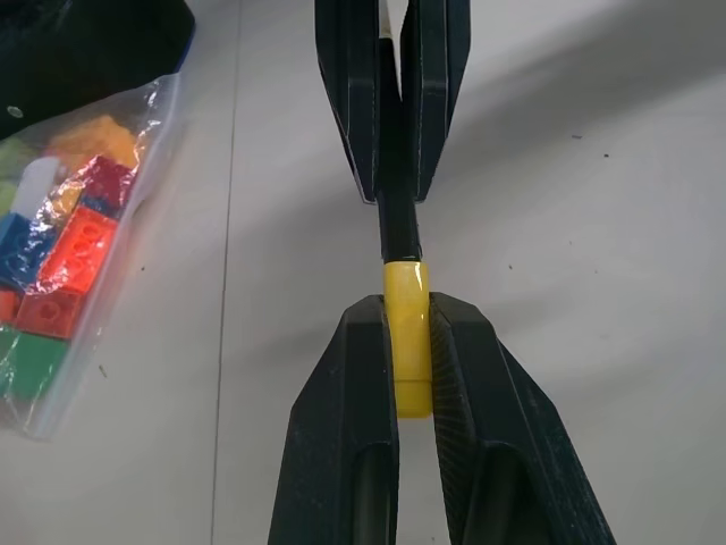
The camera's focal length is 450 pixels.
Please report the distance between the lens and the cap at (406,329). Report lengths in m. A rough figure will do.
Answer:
I'd estimate 0.09 metres.
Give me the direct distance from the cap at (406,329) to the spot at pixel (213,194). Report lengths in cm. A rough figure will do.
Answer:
The distance is about 27 centimetres.
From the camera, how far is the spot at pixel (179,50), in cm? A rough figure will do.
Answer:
It's about 46 centimetres away.
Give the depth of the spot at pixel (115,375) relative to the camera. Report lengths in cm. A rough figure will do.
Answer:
The camera is 28 centimetres from the spot at pixel (115,375).
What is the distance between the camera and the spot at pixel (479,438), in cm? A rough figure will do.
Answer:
Somewhere near 6 centimetres.
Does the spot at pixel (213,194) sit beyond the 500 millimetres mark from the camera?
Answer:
no
